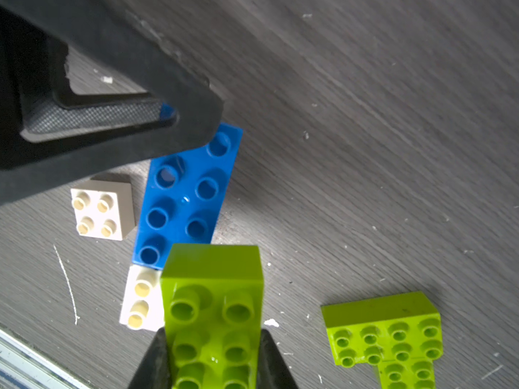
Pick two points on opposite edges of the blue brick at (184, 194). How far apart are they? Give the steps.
True size ~ 2.9 cm
Opposite edges: (147, 184), (221, 205)
Apparent size = sqrt((221 - 147)**2 + (205 - 184)**2) = 77 px
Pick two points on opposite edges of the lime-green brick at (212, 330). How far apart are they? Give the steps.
True size ~ 2.9 cm
Opposite edges: (165, 330), (260, 330)
Apparent size = 260 - 165 = 95 px
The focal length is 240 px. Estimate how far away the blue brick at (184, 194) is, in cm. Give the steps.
Depth = focal length * true size / apparent size = 240 * 2.9 / 77 = 9.0 cm
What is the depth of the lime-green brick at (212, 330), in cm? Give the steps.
Depth = focal length * true size / apparent size = 240 * 2.9 / 95 = 7.3 cm
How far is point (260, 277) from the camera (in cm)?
7.0
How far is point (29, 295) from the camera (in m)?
0.220
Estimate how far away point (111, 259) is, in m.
0.189
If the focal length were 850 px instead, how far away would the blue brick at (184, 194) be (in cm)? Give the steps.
Depth = focal length * true size / apparent size = 850 * 2.9 / 77 = 32.0 cm
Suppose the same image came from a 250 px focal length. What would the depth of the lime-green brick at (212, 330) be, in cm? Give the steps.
Depth = focal length * true size / apparent size = 250 * 2.9 / 95 = 7.6 cm
